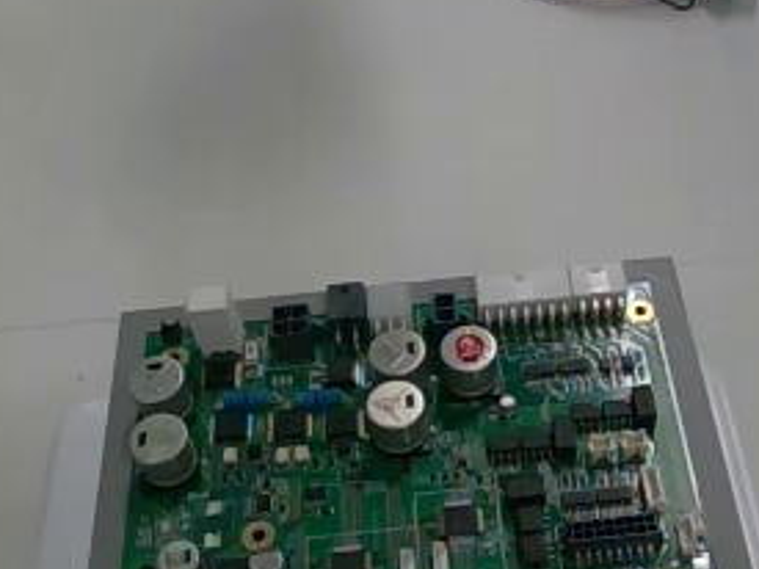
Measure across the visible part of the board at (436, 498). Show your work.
True size: about 17.1 cm
Edges: (126, 526), (695, 476)
Size in the image = sqrt((695 - 126)^2 + (526 - 476)^2) = 571 px
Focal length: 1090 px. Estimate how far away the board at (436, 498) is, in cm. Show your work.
Depth = focal length * true size / size in the image = 1090 * 17.1 / 571 = 32.6 cm
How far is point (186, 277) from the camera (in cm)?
57.6
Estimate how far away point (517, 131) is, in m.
0.634
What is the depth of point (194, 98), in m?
0.667
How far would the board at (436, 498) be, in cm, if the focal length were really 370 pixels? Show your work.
Depth = focal length * true size / size in the image = 370 * 17.1 / 571 = 11.1 cm
